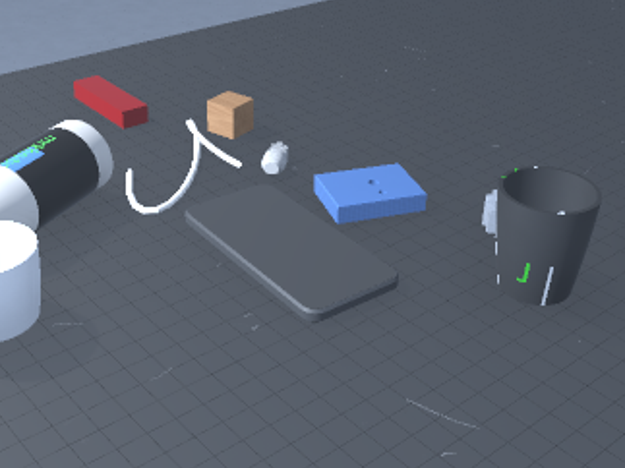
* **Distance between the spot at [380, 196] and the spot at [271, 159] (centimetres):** 8.9
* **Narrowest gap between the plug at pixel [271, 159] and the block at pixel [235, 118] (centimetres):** 4.2
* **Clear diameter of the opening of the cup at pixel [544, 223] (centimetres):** 5.1
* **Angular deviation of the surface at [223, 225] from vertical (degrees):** 89
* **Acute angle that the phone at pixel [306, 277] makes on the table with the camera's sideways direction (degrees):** 53
